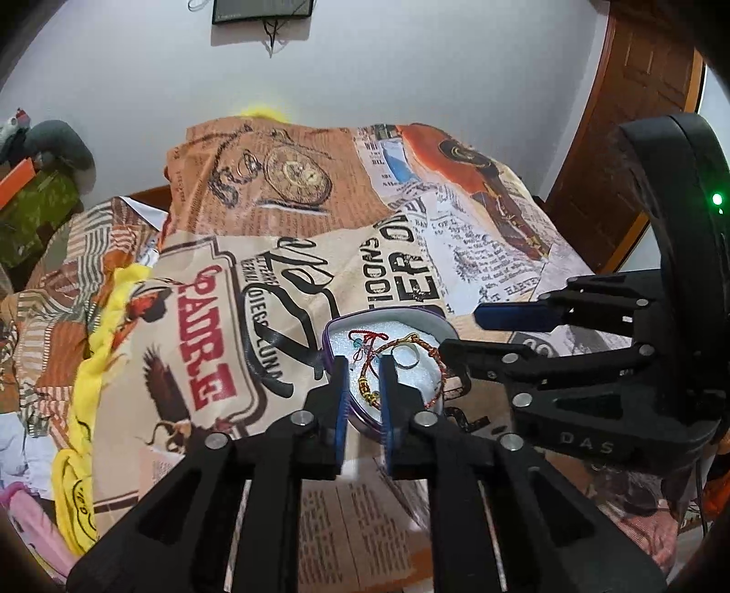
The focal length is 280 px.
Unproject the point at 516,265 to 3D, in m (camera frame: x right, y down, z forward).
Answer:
(0.171, -0.032, 0.286)

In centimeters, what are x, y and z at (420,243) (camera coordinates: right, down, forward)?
(6.3, -5.8, 31.7)

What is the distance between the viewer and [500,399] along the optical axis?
7.33 inches

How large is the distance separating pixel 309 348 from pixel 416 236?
7.40 inches

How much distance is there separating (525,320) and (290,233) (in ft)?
1.096

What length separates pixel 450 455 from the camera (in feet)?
0.206

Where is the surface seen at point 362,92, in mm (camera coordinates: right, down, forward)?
(-13, -937, 1064)

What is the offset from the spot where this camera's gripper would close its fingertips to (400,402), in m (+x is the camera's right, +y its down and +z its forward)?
(0.012, 0.003, -0.039)

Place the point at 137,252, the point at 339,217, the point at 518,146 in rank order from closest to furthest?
the point at 339,217, the point at 137,252, the point at 518,146

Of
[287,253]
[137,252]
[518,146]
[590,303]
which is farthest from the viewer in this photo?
[518,146]

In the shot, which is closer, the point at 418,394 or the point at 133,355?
the point at 418,394

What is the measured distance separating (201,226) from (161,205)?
1.402ft

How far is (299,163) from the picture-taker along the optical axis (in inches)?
18.06

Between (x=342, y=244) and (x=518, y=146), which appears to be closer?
(x=342, y=244)

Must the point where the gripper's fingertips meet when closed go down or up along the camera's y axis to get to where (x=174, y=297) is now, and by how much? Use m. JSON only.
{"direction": "up", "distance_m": 0.032}

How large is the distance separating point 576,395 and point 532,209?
1.887 ft

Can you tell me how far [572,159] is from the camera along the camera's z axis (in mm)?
1475

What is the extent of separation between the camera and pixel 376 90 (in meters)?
1.065

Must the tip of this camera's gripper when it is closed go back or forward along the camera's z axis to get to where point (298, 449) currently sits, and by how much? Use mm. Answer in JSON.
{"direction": "back", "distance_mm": 62}

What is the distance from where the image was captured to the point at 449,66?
102.0 cm

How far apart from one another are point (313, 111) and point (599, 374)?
1363 millimetres

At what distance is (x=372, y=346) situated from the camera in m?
0.201

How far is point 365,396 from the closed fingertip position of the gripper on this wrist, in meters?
0.055

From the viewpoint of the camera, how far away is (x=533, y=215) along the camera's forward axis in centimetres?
49.5

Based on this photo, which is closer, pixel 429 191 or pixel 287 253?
pixel 287 253

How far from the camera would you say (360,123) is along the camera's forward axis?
1190 mm

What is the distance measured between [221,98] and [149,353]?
1.217 m
